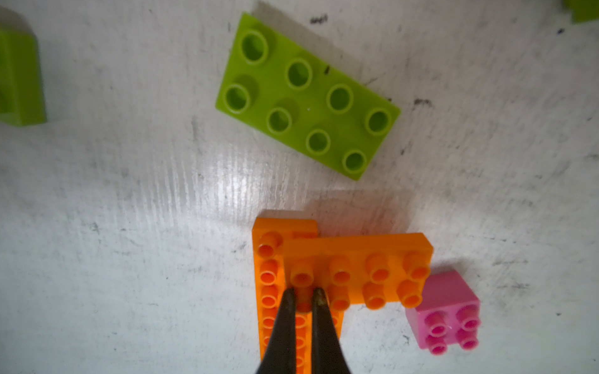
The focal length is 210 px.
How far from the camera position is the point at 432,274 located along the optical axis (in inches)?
5.04

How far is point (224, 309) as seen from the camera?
13.6 cm

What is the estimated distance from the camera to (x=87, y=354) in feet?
0.491

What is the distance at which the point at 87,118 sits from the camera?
0.091 metres

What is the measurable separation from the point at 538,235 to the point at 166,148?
0.203 m

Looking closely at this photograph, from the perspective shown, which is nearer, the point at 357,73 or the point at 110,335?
the point at 357,73

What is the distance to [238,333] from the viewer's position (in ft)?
0.475

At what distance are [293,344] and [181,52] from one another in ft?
0.355

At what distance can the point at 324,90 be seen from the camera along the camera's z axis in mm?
78

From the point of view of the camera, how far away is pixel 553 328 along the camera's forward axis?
15.1 centimetres

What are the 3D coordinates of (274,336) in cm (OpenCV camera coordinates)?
(-0.8, 4.7, 7.2)

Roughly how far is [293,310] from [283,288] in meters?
0.026

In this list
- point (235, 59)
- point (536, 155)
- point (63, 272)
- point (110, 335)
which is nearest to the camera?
point (235, 59)

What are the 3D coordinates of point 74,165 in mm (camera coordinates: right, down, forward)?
(-102, -9, 98)

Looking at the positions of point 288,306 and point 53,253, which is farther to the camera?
point 53,253

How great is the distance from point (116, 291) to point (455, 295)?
0.631ft

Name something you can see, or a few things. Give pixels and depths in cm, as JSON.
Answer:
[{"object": "orange brick", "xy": [356, 262], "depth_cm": 9.4}, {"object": "pink square brick", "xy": [448, 312], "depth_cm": 11.1}]

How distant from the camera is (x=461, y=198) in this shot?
109mm
